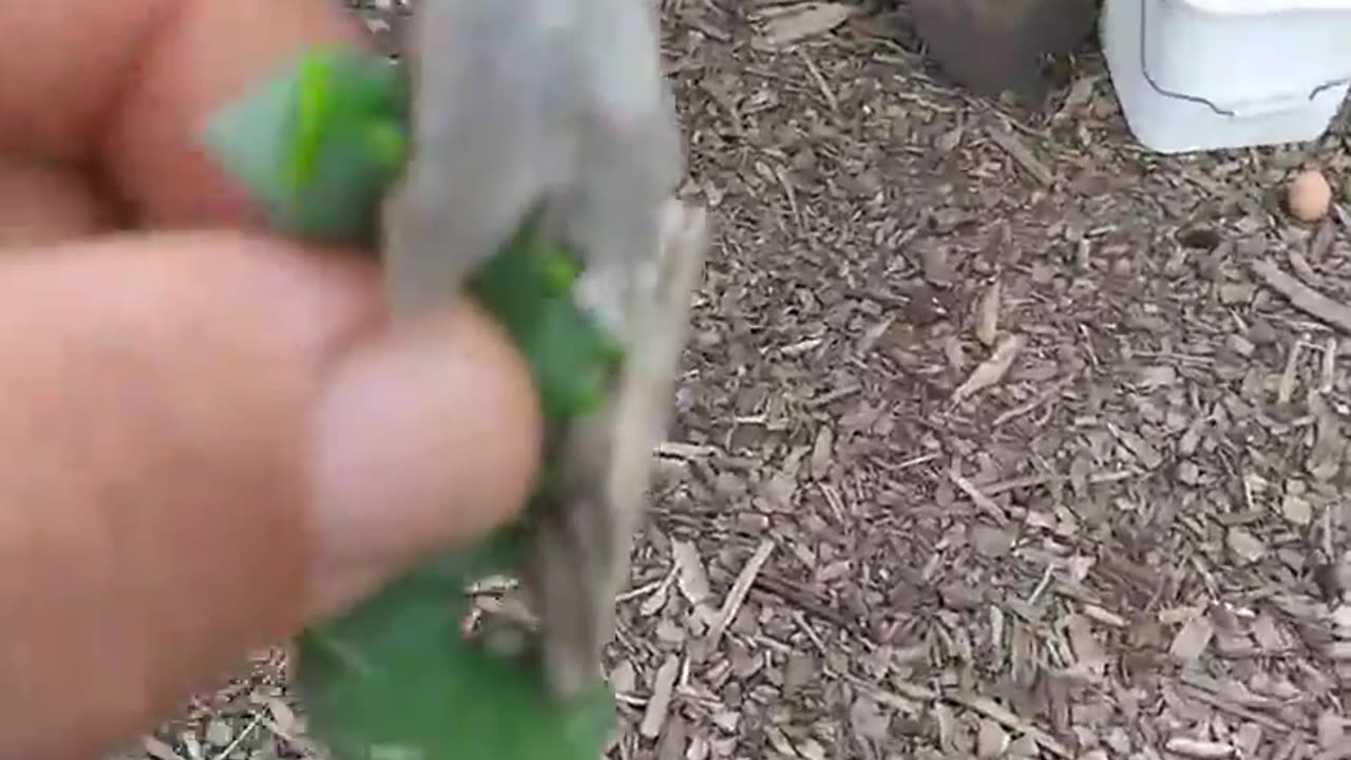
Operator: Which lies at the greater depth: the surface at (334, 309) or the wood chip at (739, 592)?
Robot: The wood chip at (739, 592) is further.
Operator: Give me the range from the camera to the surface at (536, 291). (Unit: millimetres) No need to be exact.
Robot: About 894 mm.
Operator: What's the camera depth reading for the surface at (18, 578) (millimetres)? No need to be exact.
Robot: 863 mm from the camera.
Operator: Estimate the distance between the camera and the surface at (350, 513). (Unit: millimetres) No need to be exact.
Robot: About 881 mm from the camera.
